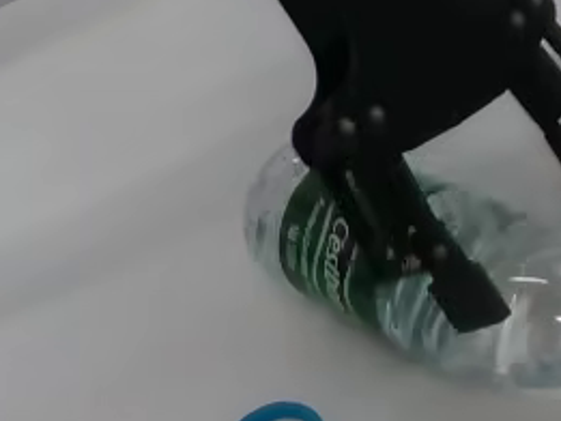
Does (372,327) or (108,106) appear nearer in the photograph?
(372,327)

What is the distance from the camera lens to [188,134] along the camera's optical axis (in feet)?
2.12

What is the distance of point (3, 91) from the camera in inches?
29.65

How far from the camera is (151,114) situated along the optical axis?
67.4 centimetres

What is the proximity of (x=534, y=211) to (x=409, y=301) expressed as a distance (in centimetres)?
10.5

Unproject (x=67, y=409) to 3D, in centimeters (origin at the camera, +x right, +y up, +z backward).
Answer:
(-8.4, -7.8, -50.7)

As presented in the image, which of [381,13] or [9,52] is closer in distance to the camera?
[381,13]

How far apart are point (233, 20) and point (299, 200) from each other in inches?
11.39

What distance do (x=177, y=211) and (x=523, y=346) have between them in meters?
0.22

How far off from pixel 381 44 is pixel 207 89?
334mm

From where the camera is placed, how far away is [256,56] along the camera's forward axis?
2.257 ft

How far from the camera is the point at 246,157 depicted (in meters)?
0.61

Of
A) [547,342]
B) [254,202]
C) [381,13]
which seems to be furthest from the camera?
[254,202]

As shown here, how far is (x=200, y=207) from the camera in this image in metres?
0.59

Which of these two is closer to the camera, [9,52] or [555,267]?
[555,267]

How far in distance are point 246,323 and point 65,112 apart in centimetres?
23.9

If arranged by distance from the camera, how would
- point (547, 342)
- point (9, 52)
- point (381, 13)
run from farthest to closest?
point (9, 52), point (547, 342), point (381, 13)

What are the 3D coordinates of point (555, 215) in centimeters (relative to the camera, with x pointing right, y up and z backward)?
(10.6, -0.2, -50.8)

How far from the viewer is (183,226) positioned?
583 mm

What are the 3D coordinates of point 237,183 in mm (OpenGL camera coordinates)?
(-20, 12, -598)

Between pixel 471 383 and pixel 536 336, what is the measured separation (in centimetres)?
4.7

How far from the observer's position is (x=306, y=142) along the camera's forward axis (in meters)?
0.36

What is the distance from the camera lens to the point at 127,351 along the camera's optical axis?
525 millimetres
